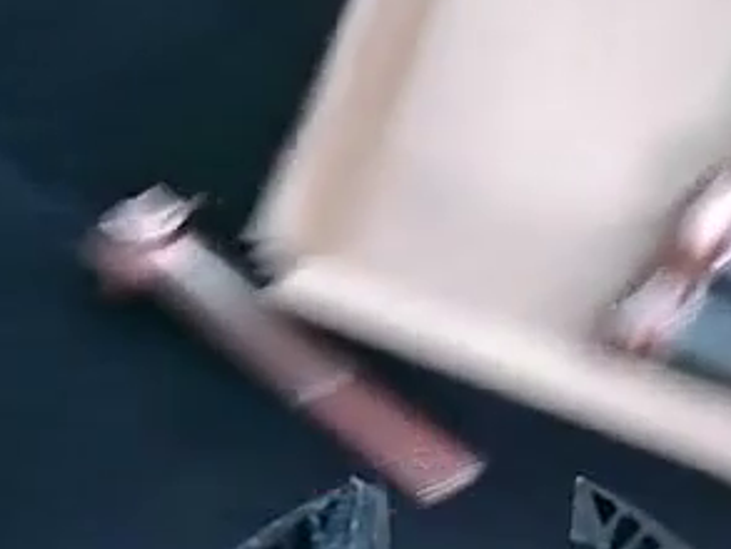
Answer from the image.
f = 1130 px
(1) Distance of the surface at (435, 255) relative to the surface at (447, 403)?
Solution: It comes to 27 millimetres.
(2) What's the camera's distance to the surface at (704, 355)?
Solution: About 192 millimetres from the camera.
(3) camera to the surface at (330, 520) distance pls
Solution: Its depth is about 122 millimetres.
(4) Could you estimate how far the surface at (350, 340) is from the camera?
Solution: It's roughly 203 millimetres from the lens.
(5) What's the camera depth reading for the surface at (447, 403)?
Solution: Roughly 206 millimetres from the viewpoint.
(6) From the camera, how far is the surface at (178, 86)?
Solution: Depth: 213 millimetres.
